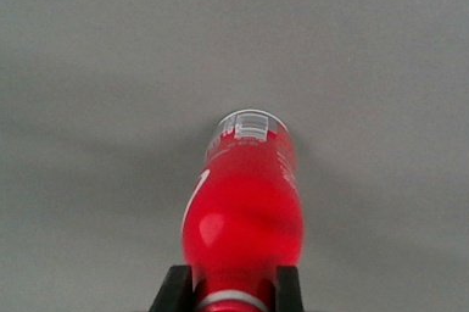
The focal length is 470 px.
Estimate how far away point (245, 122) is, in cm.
26.8
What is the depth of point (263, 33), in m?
0.28
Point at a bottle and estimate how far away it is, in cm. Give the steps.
Pixel: (244, 215)
Endpoints: (187, 262), (295, 263)
Span in the image = √((295 − 187)² + (263 − 262)²) = 108 px
Physical span ≈ 3.8 cm
Depth = focal length × physical span / span in the image = 470 × 3.8 / 108 = 16.5 cm
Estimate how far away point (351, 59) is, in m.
0.28
